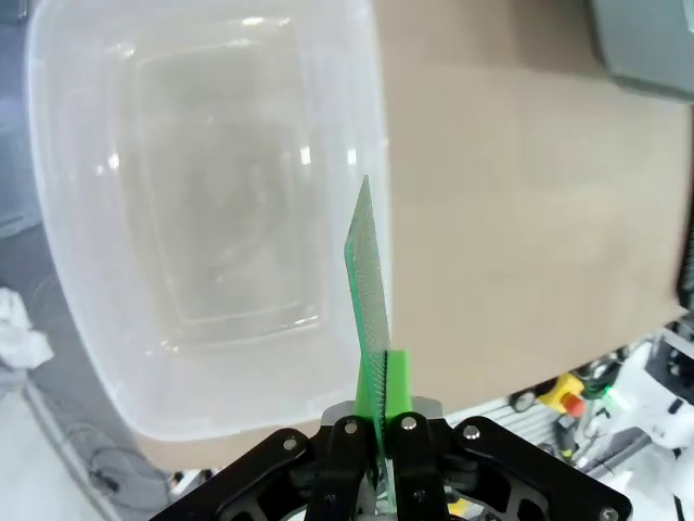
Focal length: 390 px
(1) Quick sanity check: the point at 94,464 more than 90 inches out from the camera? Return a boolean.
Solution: false
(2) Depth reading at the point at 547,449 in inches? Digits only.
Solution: 32.8
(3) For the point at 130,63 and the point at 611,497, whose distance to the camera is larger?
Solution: point at 130,63
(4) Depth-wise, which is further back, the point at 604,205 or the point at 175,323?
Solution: point at 604,205
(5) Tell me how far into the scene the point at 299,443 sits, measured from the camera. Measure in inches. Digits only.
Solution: 3.9
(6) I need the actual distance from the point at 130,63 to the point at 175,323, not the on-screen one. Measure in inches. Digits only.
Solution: 9.1
